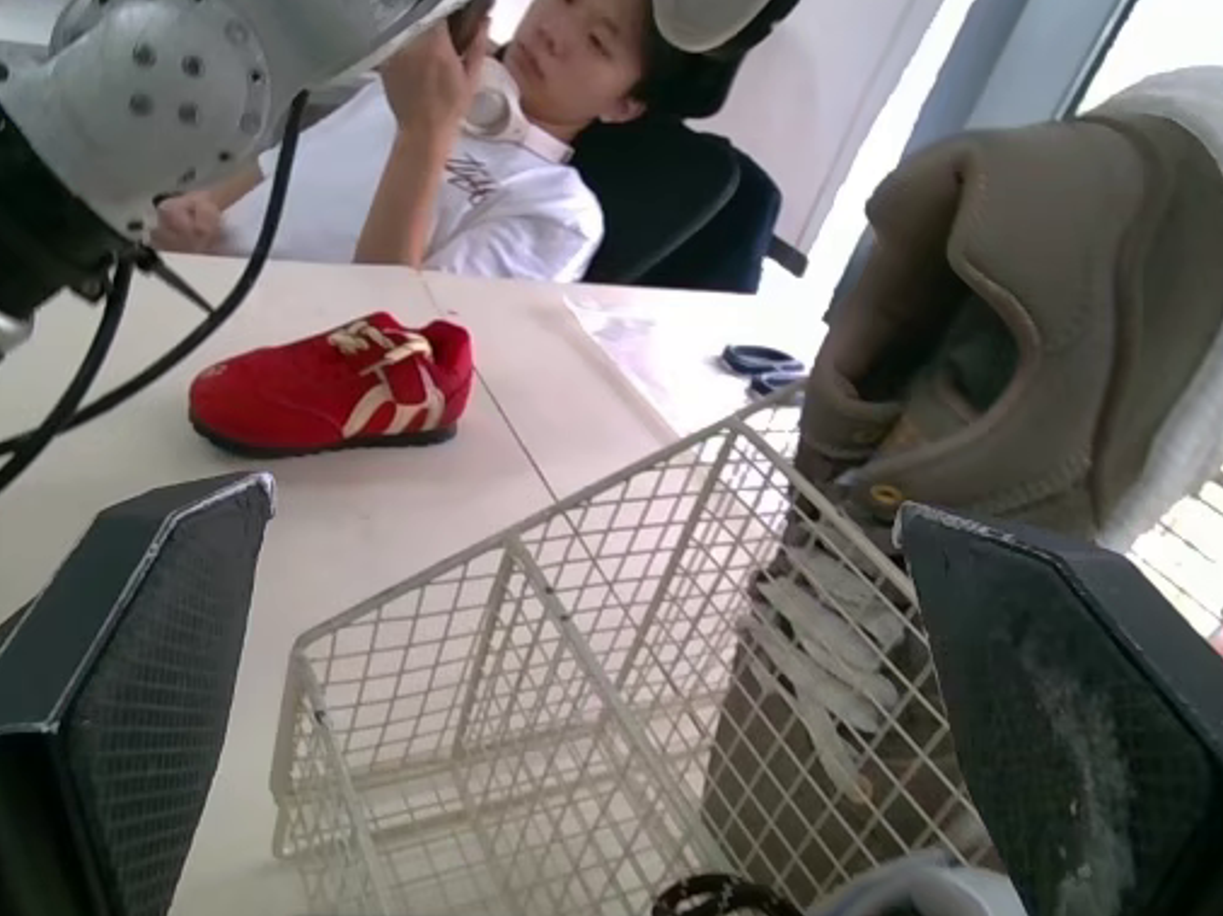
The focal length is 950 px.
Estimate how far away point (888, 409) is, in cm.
24.6
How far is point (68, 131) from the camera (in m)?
0.227
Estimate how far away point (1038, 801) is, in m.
0.075
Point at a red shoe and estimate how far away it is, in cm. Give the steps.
Position in the image: (371, 383)
Opposite edges: (192, 395), (471, 373)
Size in the image = sqrt((471 - 192)^2 + (395 - 373)^2) = 280 px
Actual size: about 16.1 cm
Depth = focal length * actual size / size in the image = 950 * 16.1 / 280 = 54.6 cm
